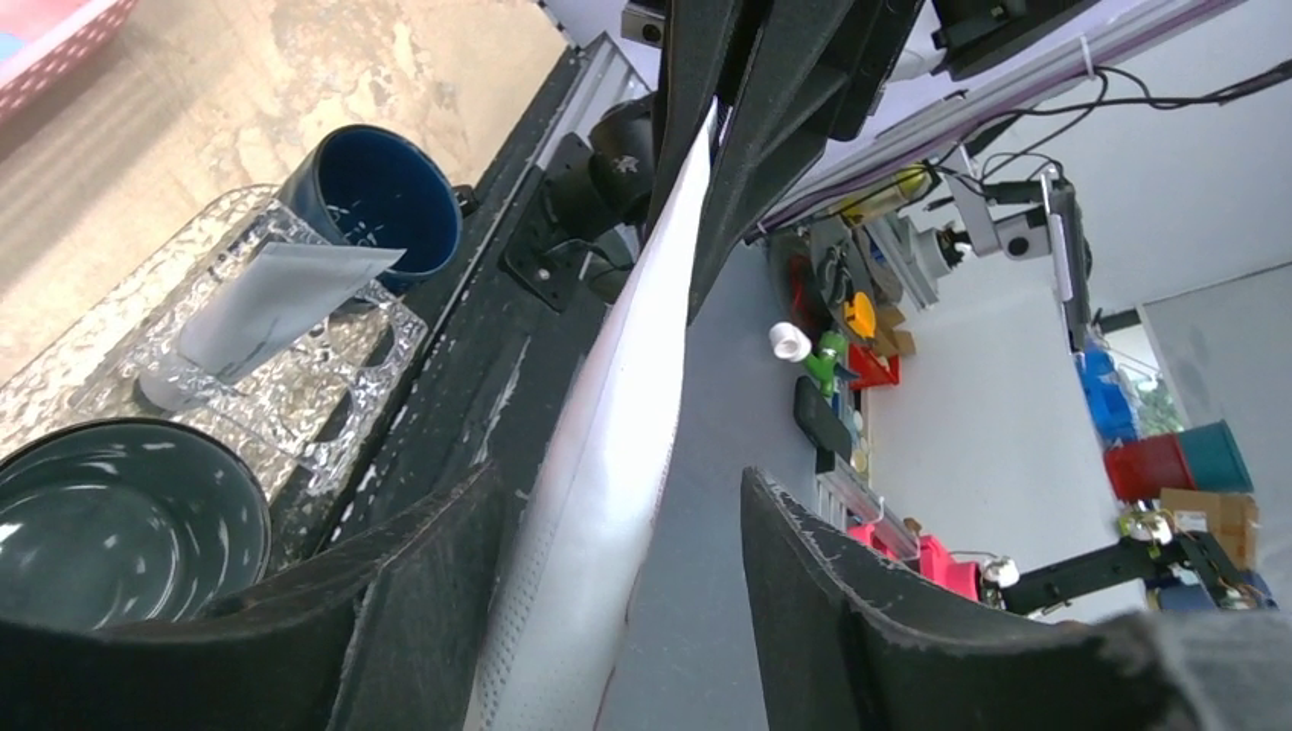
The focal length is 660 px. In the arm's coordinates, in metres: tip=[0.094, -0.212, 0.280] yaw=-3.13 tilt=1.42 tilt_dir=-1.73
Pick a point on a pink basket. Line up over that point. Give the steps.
Pink basket: at (60, 37)
Going straight down, the gripper lands at: (200, 605)
Offset right in the picture ≈ -0.135 m
Offset up in the picture ≈ 0.194 m
Picture right, in the arm's axes = (cos(yaw), sin(yaw)) = (cos(-3.13), sin(-3.13)) = (-1.000, -0.012)
Picture up, in the arm's axes = (-sin(yaw), cos(yaw)) = (0.012, -1.000)
Move = offset right × picture right + offset up × picture up = -0.135 × (-1.000, -0.012) + 0.194 × (0.012, -1.000) = (0.137, -0.192) m
Target = tip + move = (0.094, -0.212) + (0.137, -0.192) = (0.231, -0.404) m
Distance to move = √(0.137² + (-0.192)²) = 0.236 m
Lined up already (within 0.02 m)? 0.236 ≥ 0.02, so no
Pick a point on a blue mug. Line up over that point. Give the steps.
Blue mug: at (369, 191)
Going straight down, the gripper lands at: (200, 605)
Offset right in the picture ≈ 0.007 m
Offset up in the picture ≈ 0.239 m
Picture right, in the arm's axes = (cos(yaw), sin(yaw)) = (cos(-3.13), sin(-3.13)) = (-1.000, -0.012)
Picture up, in the arm's axes = (-sin(yaw), cos(yaw)) = (0.012, -1.000)
Move = offset right × picture right + offset up × picture up = 0.007 × (-1.000, -0.012) + 0.239 × (0.012, -1.000) = (-0.004, -0.239) m
Target = tip + move = (0.094, -0.212) + (-0.004, -0.239) = (0.090, -0.451) m
Distance to move = √((-0.004)² + (-0.239)²) = 0.239 m
Lined up already (within 0.02 m)? 0.239 ≥ 0.02, so no
